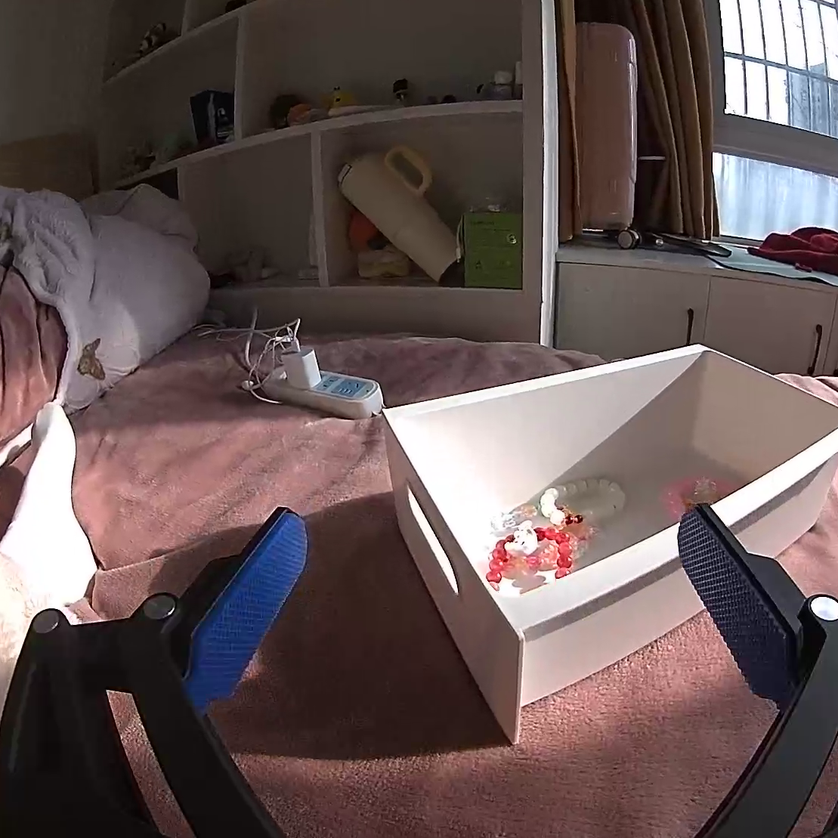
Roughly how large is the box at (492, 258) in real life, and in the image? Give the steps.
Physical span ≈ 12.0 cm
Edge pixels: (492, 211), (492, 287)
Apparent span = 287 − 211 = 76 px
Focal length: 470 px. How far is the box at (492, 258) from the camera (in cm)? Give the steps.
Distance from the camera = focal length × physical span / apparent span = 470 × 12.0 / 76 = 74.2 cm
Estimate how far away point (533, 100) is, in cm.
59.4
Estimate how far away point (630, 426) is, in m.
0.38
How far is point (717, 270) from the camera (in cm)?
94.7
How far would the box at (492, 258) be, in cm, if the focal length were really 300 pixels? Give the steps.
Distance from the camera = focal length × physical span / apparent span = 300 × 12.0 / 76 = 47.4 cm
